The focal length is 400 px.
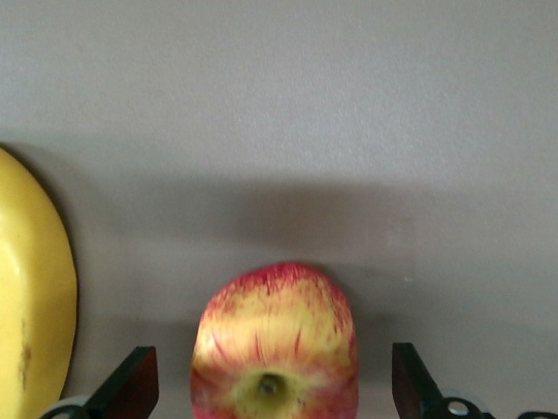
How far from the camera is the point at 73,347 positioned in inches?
8.33

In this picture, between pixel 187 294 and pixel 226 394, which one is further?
pixel 187 294

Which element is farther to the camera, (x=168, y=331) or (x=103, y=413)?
(x=168, y=331)

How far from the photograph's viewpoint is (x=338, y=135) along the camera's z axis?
184 millimetres

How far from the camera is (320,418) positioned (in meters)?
0.140

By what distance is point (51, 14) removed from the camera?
19.3 cm

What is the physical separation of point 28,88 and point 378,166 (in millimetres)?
172

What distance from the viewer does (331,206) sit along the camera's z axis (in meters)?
0.188

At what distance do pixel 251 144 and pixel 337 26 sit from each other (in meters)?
0.067

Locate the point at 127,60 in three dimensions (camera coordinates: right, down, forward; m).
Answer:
(-0.071, -0.071, 0.191)

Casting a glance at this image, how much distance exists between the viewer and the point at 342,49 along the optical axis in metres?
0.179

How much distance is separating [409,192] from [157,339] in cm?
14.4

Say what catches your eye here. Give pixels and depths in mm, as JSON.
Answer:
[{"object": "apple", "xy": [275, 353], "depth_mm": 137}, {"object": "banana", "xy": [15, 291], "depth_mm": 174}]

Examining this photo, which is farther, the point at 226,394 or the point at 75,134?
the point at 75,134

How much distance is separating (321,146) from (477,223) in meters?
0.081

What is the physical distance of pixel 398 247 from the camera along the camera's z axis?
18.7 cm

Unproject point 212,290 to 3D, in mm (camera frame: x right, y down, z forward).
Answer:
(-32, 40, 199)

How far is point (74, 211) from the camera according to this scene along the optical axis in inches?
7.99
